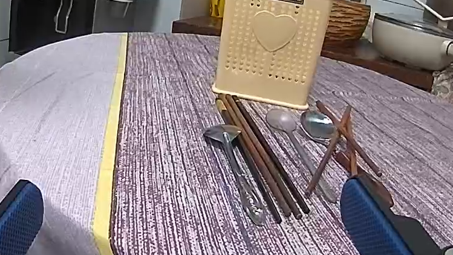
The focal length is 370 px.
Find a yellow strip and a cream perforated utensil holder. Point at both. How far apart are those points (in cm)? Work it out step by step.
Yellow strip: at (104, 180), depth ≈ 26.0 cm
Cream perforated utensil holder: at (273, 33), depth ≈ 45.9 cm
Difference across the image ≈ 21.1 cm
Depth difference = 45.9 - 26.0 = 19.9 cm
Distance = sqrt(difference across the image^2 + depth difference^2) = sqrt(21.1^2 + 19.9^2) = 29.0 cm
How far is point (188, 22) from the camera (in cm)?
111.9
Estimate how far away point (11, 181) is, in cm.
25.1
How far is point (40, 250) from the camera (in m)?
0.229
